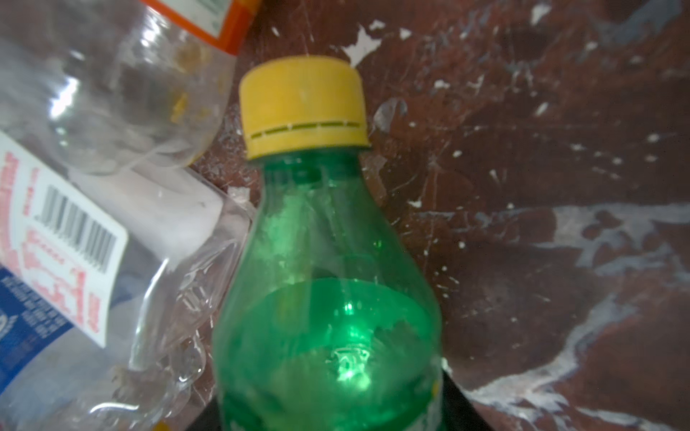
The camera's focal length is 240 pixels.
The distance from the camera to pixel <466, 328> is 3.8 inches.
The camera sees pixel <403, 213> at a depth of 3.7 inches.
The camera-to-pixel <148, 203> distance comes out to 3.0 inches.
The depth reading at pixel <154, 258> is 2.9 inches.
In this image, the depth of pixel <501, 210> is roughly 3.3 inches.
